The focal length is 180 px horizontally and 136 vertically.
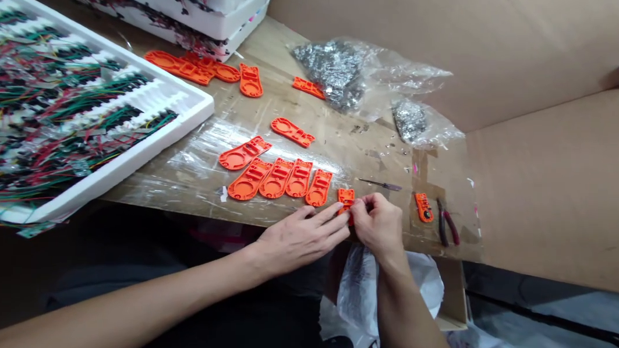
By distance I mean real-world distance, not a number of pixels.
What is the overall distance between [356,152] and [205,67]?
350 millimetres

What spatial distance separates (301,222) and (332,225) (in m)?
0.053

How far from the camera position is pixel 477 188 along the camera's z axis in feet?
1.953

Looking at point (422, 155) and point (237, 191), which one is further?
point (422, 155)

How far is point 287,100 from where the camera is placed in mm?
372

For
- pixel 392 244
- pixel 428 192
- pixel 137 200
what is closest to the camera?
pixel 137 200

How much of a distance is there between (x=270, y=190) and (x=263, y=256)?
119 mm

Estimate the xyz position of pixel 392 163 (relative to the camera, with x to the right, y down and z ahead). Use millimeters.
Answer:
(212, -36, 462)

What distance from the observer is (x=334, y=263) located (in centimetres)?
67.1

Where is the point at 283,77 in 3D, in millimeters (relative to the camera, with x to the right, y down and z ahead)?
(-56, -273, 384)

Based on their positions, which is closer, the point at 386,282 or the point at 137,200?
the point at 137,200

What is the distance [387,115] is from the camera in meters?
0.511

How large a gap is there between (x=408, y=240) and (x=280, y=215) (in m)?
0.309

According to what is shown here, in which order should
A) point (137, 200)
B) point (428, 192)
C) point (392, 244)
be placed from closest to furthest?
1. point (137, 200)
2. point (392, 244)
3. point (428, 192)

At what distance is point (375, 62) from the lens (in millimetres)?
400

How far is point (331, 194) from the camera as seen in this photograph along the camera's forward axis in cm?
35.4

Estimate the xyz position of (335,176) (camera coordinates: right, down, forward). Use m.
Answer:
(0.054, 0.005, 0.372)

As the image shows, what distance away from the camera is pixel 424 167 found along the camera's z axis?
0.518 meters

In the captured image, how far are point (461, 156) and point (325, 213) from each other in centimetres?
64.0

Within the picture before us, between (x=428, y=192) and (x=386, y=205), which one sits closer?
(x=386, y=205)

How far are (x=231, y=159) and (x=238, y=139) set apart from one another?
0.158 ft

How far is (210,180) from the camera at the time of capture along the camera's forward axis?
0.895 ft

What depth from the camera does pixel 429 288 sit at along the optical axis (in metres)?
0.564
